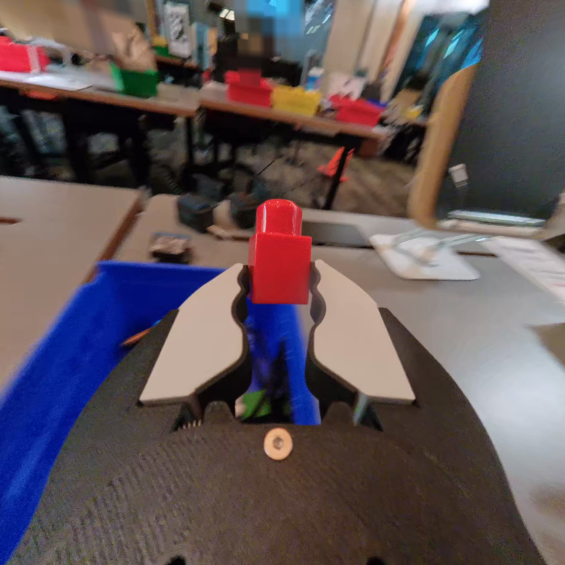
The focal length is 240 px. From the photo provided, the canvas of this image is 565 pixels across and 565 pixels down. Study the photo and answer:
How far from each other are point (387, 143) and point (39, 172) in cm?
505.1

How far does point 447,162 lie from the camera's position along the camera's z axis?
37.8cm

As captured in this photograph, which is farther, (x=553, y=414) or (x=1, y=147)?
(x=1, y=147)

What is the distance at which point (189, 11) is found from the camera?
174.9 cm

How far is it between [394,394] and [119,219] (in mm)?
561

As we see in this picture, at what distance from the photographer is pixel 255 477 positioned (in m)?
0.045

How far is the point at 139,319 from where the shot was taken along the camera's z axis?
30.3cm

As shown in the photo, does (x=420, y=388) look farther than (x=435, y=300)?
No

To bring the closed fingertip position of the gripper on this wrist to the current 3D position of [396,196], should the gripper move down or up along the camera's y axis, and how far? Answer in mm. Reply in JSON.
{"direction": "up", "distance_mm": 1111}

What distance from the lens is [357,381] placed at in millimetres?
66

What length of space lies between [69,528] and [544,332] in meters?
0.699

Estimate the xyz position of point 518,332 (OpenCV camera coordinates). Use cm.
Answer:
(44.7, 9.6, 44.9)

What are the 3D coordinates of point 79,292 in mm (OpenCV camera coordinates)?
(-188, 9, 220)

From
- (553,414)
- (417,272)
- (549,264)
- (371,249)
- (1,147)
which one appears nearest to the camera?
(553,414)

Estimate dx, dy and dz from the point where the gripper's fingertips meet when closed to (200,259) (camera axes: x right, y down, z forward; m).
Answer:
(-0.149, -0.033, 0.293)

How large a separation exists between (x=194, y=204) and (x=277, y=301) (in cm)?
41.7

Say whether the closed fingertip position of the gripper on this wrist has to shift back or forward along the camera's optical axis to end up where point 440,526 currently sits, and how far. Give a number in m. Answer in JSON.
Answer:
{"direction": "back", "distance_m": 0.105}

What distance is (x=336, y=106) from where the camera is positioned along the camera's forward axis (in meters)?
1.630

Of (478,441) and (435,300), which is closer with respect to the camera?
(478,441)

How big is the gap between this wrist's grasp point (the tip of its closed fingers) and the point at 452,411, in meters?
0.104

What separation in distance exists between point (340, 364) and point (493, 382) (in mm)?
434

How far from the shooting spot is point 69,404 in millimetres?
205

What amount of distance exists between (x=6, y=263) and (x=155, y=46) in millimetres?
3250

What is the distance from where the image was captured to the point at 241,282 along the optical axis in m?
0.112

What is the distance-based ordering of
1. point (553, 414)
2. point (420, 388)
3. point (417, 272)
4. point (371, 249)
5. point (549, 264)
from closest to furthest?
point (420, 388)
point (553, 414)
point (417, 272)
point (371, 249)
point (549, 264)

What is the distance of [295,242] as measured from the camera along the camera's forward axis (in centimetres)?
12.7

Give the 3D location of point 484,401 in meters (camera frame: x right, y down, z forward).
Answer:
(0.284, 0.167, 0.333)
